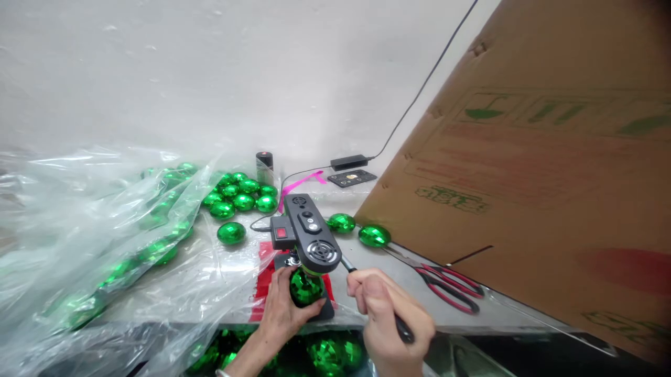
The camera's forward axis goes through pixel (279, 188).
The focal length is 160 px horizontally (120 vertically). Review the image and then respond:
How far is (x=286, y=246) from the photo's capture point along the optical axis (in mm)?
233

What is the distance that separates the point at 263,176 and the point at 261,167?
0.220ft

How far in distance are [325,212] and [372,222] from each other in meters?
0.148

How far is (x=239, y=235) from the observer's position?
432 millimetres

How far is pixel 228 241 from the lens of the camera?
1.367ft

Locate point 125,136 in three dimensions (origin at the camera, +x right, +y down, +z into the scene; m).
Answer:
(-0.573, -0.257, 0.610)

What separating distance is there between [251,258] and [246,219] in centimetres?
15.9

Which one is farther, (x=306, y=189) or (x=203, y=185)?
(x=306, y=189)

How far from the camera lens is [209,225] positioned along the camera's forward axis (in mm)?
512

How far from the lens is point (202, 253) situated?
0.427m

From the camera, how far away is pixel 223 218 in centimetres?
51.1

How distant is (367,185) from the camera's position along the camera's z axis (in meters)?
0.525

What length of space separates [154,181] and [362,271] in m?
0.528

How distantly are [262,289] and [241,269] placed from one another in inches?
2.86

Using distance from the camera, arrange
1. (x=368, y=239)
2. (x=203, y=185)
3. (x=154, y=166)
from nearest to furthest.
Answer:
1. (x=203, y=185)
2. (x=368, y=239)
3. (x=154, y=166)

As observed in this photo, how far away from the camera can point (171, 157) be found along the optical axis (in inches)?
25.36

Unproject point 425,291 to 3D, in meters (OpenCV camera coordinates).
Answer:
(0.322, 0.301, 0.359)

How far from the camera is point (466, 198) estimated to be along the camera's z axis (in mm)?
306

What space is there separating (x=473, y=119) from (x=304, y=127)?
45.9cm

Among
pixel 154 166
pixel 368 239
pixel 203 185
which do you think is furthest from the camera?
pixel 154 166

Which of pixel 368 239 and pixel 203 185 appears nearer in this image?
pixel 203 185

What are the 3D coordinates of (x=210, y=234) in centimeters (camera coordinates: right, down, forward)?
(-20.0, 18.1, 47.9)
